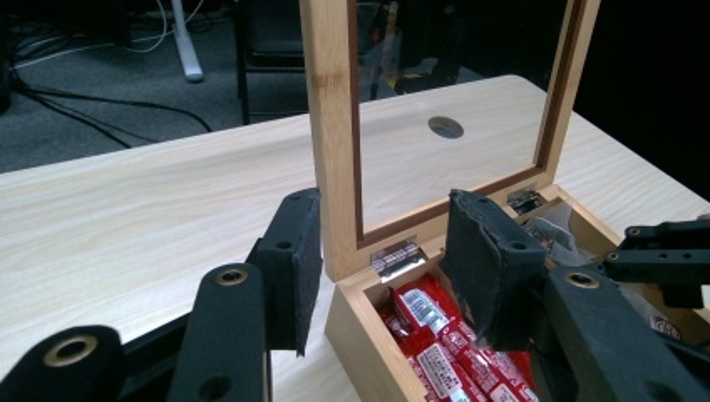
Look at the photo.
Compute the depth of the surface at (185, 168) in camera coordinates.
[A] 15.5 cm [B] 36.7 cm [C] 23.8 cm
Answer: B
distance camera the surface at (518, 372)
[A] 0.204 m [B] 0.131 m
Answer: A
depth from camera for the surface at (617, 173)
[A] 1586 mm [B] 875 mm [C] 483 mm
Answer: C
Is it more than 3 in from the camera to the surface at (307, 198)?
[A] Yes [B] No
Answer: A
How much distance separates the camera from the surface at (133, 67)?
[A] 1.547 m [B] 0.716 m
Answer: A
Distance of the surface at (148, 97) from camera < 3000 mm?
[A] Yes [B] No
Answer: A
